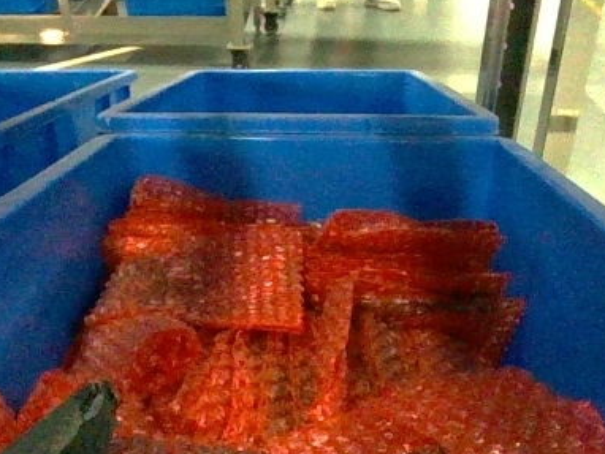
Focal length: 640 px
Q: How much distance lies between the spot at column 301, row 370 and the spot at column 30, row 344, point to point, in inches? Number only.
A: 6.1
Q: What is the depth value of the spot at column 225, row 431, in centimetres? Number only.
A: 29.8
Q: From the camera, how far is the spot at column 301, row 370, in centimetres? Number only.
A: 35.6
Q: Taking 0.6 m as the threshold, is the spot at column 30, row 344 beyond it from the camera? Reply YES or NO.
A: NO.
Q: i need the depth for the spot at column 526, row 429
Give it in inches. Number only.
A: 10.3
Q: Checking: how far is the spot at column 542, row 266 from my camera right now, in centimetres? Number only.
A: 40.7
